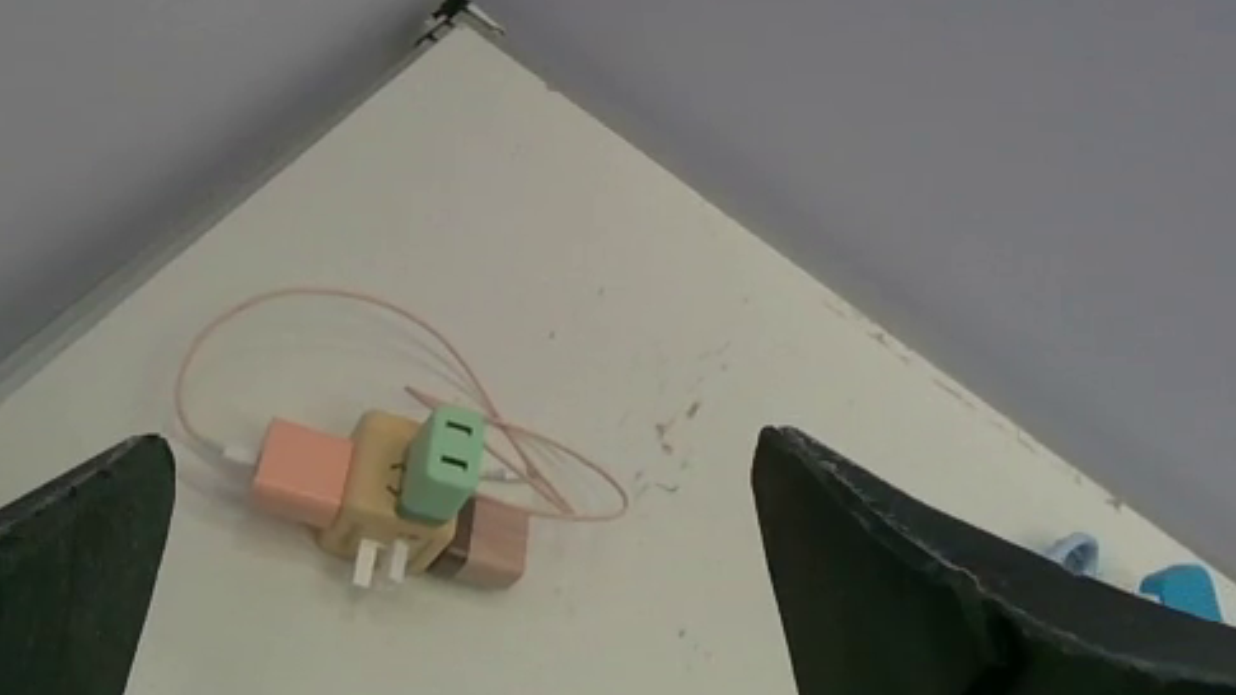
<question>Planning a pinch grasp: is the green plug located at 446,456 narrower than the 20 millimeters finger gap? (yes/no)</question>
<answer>no</answer>
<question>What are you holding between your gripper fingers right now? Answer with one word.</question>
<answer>Nothing</answer>
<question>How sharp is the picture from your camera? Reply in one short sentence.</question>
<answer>The picture is somewhat soft and slightly blurry.</answer>
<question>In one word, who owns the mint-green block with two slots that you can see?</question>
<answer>Unknown</answer>
